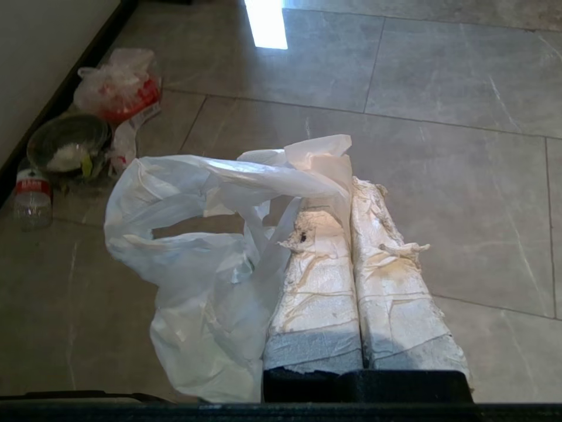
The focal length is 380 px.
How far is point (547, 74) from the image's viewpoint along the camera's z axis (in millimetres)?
882

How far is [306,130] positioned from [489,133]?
421mm

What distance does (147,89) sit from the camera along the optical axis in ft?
3.109

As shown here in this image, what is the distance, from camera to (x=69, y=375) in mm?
709

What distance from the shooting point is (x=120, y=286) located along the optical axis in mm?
778

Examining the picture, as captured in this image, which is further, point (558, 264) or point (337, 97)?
point (337, 97)

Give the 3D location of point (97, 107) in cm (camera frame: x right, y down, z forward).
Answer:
(-43.1, -24.3, 92.3)

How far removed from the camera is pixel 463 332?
0.639 m

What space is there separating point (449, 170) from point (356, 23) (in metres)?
0.544

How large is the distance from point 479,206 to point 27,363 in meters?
0.924

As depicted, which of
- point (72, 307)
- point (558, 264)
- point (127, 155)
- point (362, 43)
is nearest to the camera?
point (558, 264)

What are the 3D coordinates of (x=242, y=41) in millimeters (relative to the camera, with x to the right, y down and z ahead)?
(-108, -483, 1087)

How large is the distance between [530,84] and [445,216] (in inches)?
17.45

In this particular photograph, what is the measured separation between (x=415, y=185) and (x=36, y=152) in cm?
83.3

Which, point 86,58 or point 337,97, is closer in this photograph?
point 337,97

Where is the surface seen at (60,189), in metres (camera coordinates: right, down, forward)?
(-0.507, -0.049, 0.909)

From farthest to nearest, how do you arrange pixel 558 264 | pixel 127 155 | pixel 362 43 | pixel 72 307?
1. pixel 362 43
2. pixel 127 155
3. pixel 72 307
4. pixel 558 264

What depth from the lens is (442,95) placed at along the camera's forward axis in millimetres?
896

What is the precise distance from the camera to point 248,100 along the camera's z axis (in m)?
0.973

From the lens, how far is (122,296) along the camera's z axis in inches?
30.24

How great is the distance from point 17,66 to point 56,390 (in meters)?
0.717

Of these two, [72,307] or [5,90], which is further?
[5,90]

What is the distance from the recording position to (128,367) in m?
0.700
